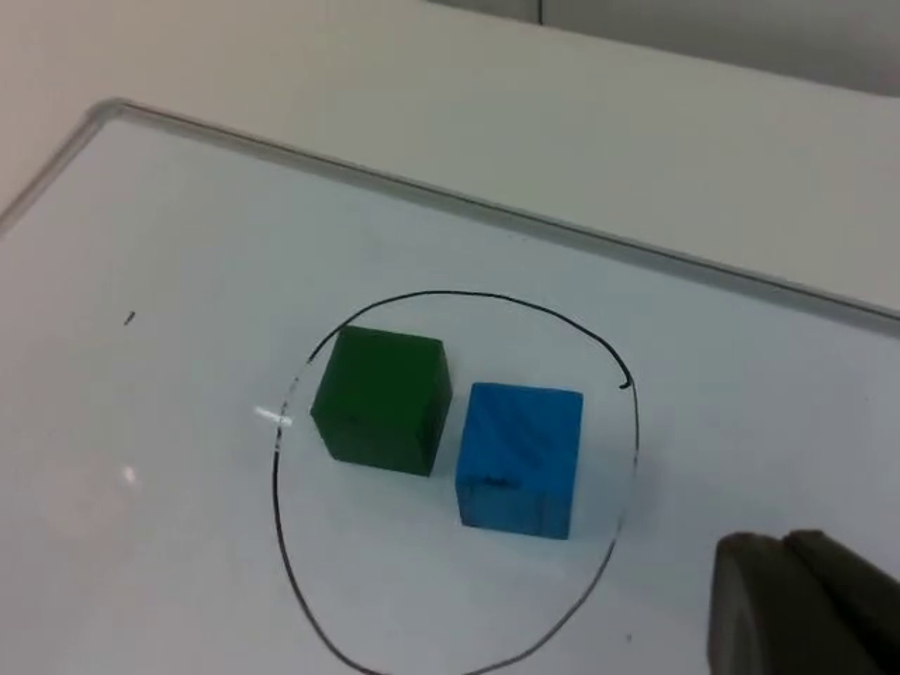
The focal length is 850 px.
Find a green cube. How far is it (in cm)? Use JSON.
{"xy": [383, 397], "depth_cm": 38.1}
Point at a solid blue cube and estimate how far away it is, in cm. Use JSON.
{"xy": [516, 464], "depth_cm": 35.6}
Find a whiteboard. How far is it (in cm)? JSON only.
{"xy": [176, 273], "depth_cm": 49.9}
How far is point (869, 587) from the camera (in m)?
0.099
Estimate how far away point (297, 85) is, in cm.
57.9
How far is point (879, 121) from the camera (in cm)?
51.6
